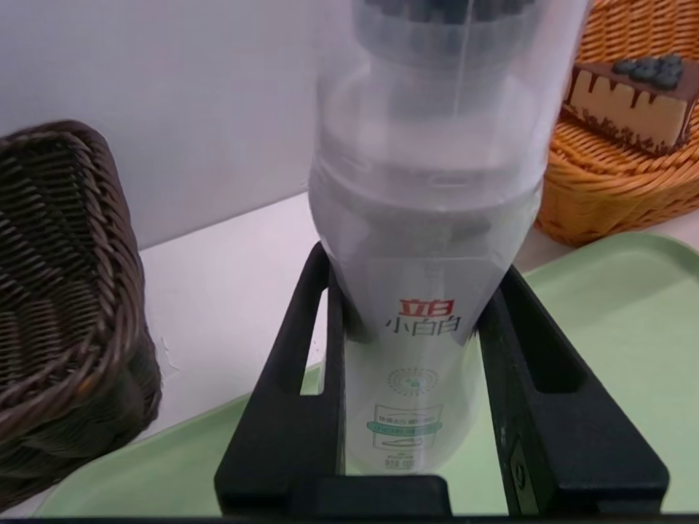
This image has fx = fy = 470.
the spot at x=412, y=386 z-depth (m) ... 0.13
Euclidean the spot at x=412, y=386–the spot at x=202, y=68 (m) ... 0.25
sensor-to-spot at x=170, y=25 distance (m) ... 0.28
